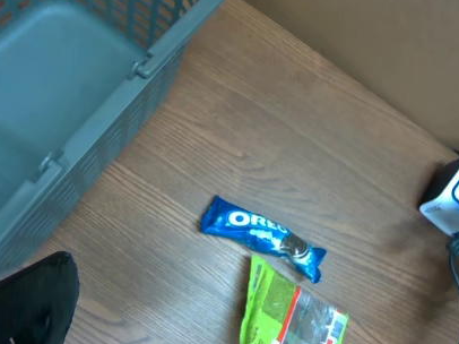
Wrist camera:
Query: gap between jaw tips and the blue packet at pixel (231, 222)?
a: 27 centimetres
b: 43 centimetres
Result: b
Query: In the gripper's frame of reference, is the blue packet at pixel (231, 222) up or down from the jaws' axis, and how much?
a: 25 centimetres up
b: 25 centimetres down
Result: b
